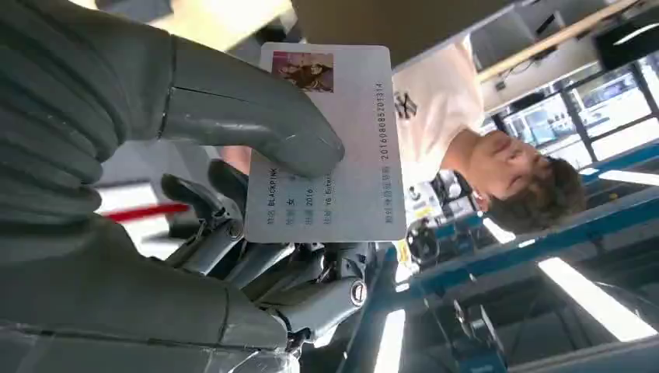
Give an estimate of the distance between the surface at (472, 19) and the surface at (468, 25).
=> roughly 0.4 centimetres
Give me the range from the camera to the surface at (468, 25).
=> roughly 21.3 centimetres
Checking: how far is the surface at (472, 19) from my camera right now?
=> roughly 21.2 centimetres
